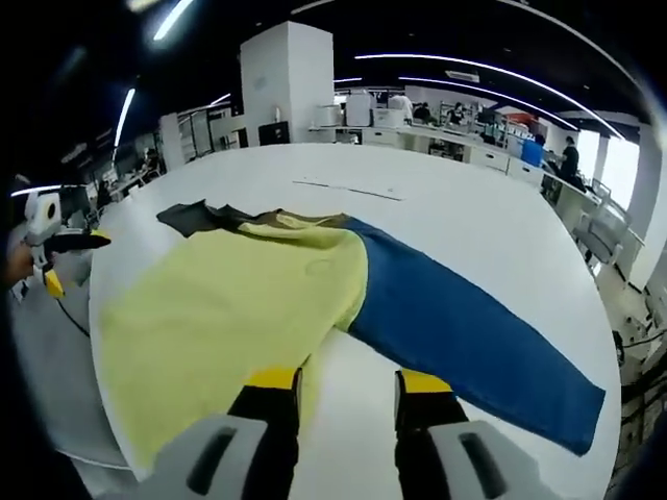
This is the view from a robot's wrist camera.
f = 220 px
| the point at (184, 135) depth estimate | 3.983 m |
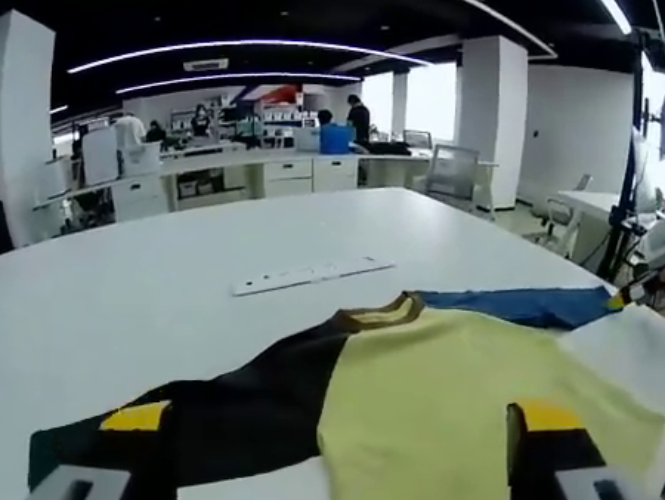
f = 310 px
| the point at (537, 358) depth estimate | 0.317 m |
